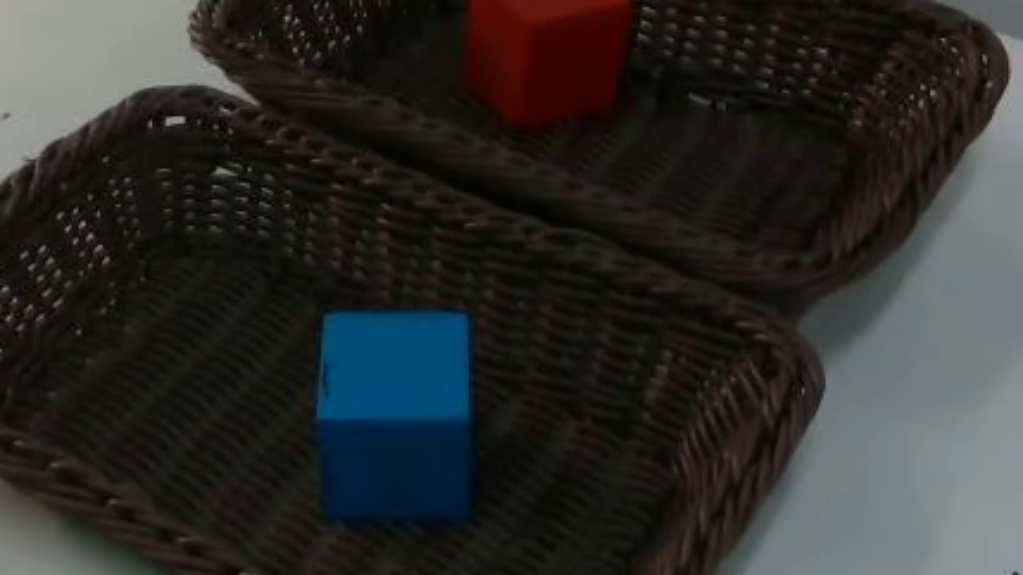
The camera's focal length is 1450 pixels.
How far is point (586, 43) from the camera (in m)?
0.60
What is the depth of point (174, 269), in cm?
57.6
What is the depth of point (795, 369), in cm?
45.2
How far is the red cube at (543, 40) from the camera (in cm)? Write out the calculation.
Physical span: about 6.8 cm
Endpoints: (465, 40), (626, 40)
Span in pixels = 626 - 465 = 161 px
Distance from the camera = focal length * physical span / span in pixels = 1450 * 6.8 / 161 = 61.2 cm
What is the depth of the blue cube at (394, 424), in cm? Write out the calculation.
Physical span: about 7.1 cm
Endpoints: (394, 310), (394, 521)
Span in pixels = 521 - 310 = 211 px
Distance from the camera = focal length * physical span / span in pixels = 1450 * 7.1 / 211 = 48.8 cm
